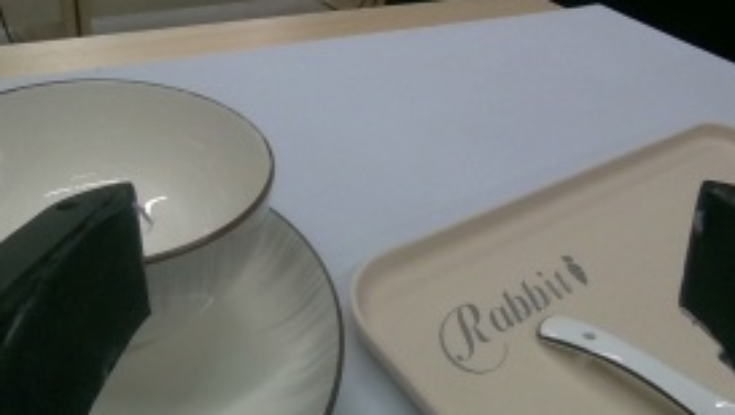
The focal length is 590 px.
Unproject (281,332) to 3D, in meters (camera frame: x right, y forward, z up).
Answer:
(-0.032, 0.218, -0.046)

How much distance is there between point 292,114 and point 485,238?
14.7 cm

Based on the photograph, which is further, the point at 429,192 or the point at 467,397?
the point at 429,192

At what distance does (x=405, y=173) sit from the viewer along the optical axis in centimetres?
34.1

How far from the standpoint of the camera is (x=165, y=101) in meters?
0.230

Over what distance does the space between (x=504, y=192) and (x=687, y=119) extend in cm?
23.0

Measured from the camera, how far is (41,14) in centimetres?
124.0

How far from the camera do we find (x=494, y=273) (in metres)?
0.284

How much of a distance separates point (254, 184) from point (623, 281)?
0.196m

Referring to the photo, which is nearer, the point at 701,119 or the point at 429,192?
the point at 429,192

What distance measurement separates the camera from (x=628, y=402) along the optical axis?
9.41 inches

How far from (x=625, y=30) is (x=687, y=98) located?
15.9 centimetres

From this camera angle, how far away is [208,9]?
1488 mm

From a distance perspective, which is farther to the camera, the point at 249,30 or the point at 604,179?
the point at 249,30

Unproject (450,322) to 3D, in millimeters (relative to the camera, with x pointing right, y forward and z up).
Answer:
(36, 255, -49)

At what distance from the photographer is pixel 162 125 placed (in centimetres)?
22.7

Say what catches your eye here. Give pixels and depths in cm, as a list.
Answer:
- plate (240, 381): 20.9 cm

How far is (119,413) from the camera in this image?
7.67 inches
